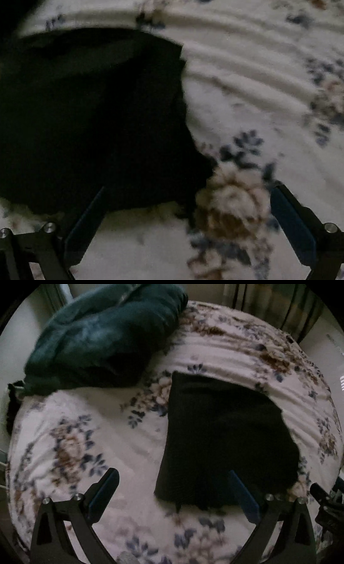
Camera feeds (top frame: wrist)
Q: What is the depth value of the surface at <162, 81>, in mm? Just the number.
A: 232
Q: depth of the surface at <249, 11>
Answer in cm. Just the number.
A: 28.8
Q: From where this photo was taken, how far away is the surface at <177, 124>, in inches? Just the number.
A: 9.0
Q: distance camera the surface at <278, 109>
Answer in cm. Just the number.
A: 25.1
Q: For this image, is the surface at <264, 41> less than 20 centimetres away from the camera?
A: No.
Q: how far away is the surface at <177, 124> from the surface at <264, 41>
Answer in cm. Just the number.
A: 21.9
